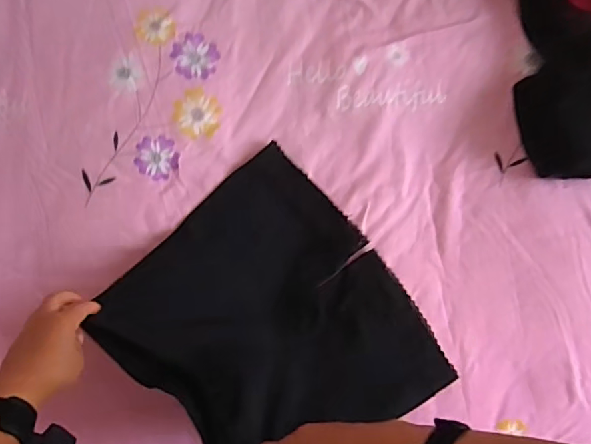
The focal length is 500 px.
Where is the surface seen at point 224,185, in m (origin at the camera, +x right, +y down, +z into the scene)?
(-0.099, -0.050, 0.690)

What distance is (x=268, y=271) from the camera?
0.688 m

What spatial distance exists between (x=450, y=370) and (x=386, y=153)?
317 millimetres

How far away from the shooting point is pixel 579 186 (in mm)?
759

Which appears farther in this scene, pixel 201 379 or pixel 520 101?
pixel 520 101

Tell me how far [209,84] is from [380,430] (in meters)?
0.516

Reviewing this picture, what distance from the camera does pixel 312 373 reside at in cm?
65.7

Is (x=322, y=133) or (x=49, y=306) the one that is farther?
(x=322, y=133)

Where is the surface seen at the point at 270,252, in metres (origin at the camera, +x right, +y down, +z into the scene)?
(-0.035, 0.042, 0.693)

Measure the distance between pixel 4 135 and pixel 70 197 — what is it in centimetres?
13.2

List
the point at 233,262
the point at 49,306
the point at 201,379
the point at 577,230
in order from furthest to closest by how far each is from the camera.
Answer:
the point at 577,230, the point at 233,262, the point at 201,379, the point at 49,306

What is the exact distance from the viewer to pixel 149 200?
2.255 ft

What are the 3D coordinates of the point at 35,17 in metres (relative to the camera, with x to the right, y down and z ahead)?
(-0.376, -0.296, 0.711)

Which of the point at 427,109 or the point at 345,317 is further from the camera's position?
the point at 427,109

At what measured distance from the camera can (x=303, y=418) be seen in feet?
2.036

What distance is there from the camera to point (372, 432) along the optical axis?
40.7cm

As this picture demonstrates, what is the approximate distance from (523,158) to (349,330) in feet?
1.203

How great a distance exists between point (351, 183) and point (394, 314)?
0.643 ft

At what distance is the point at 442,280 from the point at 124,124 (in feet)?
1.644

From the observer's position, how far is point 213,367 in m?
0.610

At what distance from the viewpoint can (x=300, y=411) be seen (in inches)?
24.60

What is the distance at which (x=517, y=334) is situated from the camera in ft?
2.365

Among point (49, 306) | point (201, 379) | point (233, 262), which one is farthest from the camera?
point (233, 262)
